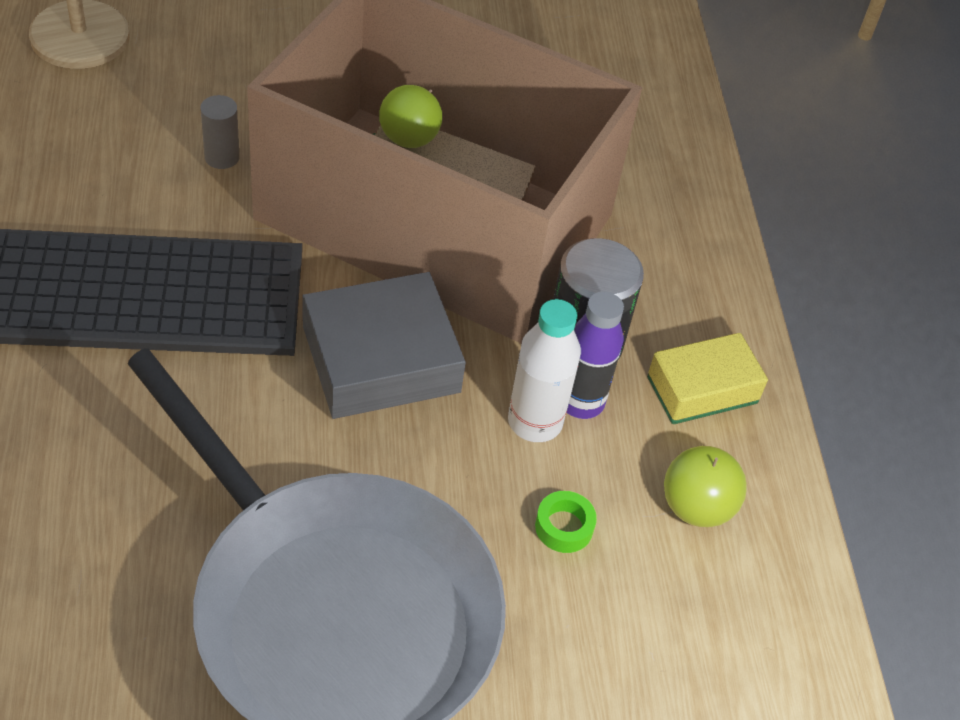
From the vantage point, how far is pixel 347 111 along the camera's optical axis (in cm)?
146.5

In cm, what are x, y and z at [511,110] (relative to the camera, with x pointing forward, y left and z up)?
(139.0, -3.1, 24.6)

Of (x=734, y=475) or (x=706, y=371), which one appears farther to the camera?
(x=706, y=371)

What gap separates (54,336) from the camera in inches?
49.45

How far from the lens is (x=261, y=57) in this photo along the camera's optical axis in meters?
1.532

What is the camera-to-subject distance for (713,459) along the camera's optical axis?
118.0 cm

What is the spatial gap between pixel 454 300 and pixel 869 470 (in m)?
1.101

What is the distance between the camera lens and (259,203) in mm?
1362

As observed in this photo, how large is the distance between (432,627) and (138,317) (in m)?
0.401

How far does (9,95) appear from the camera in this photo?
145.9 cm

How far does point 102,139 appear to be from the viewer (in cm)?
143.2

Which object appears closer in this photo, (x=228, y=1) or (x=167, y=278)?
(x=167, y=278)

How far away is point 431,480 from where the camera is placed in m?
1.217

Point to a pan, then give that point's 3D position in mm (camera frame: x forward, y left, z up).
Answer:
[338, 591], at (1138, 114, -187)

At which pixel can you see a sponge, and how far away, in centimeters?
[706, 378], 126.7 centimeters

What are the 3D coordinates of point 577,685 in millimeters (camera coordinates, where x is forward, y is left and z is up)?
(1112, -77, -257)

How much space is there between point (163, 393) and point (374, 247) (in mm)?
264

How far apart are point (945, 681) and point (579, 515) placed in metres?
1.017

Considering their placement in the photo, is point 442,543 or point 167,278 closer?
point 442,543
